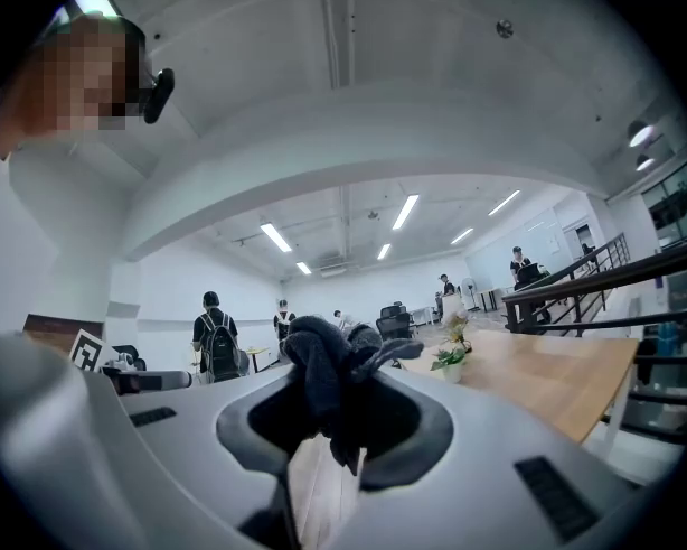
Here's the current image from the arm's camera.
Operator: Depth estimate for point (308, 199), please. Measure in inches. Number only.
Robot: 117.1
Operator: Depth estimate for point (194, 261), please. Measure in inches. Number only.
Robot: 99.2
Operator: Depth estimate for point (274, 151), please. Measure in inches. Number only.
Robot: 43.7
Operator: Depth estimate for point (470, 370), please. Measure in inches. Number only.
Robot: 26.1
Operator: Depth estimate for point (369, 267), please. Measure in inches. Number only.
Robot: 237.9
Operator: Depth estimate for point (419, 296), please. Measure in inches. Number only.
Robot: 223.0
